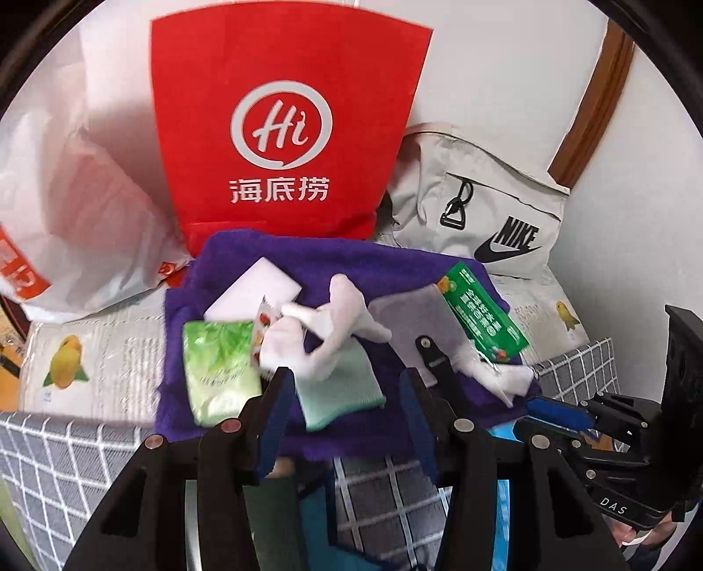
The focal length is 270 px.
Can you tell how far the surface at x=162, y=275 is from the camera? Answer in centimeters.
25.1 centimeters.
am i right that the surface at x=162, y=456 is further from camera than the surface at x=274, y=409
No.
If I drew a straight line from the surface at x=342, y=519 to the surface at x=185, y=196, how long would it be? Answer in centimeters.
32.4 centimeters.
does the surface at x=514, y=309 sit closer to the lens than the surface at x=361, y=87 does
No.
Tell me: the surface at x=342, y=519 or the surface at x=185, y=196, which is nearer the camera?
The surface at x=342, y=519.
